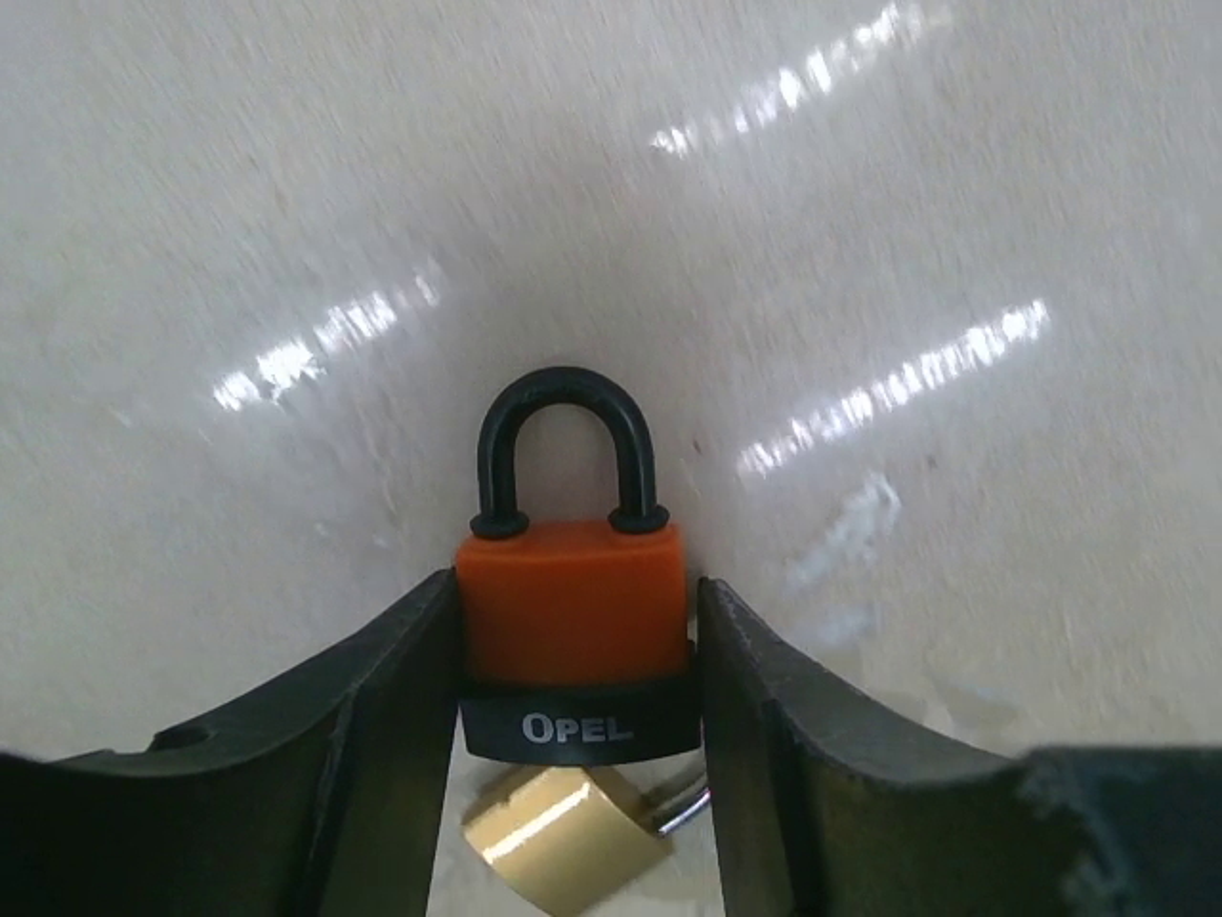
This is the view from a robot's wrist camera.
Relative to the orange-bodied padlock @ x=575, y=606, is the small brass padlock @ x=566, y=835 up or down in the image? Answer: down
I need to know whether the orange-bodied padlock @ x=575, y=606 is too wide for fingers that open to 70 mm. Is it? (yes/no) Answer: no
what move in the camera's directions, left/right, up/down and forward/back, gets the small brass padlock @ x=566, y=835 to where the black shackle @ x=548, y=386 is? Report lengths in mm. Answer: left by 1 mm; up by 92 mm; back by 24 mm
